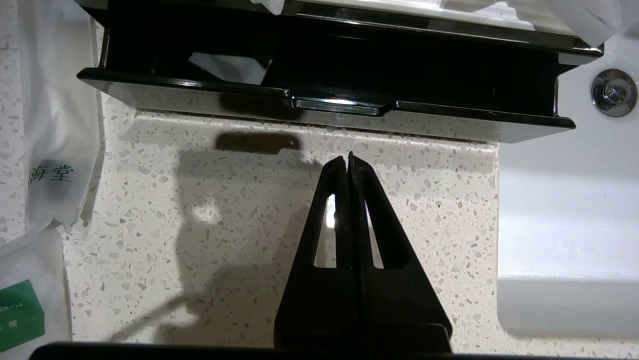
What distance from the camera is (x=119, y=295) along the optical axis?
175 mm

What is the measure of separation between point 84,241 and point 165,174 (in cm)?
5.6

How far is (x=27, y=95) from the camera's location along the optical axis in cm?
17.3

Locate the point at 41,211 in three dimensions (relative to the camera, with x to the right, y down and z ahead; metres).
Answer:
(-0.134, 0.013, 0.154)

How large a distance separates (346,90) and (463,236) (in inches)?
4.37

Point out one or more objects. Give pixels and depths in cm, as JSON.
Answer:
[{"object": "counter", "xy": [249, 210], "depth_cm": 18.5}, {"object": "box", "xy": [319, 107], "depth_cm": 14.8}]

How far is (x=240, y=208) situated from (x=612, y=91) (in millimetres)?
448

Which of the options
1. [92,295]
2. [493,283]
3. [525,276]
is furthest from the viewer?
[525,276]

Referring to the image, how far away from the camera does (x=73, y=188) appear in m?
0.159

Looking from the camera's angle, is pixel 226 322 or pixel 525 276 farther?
pixel 525 276

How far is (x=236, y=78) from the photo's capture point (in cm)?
17.4

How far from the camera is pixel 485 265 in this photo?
0.638 feet

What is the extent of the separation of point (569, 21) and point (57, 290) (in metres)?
0.263

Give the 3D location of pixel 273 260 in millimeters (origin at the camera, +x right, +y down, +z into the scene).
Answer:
(-26, 43, 184)

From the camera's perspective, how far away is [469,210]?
0.643 feet

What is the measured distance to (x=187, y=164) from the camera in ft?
0.602

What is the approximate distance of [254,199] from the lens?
0.608ft

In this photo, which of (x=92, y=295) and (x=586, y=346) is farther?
(x=586, y=346)
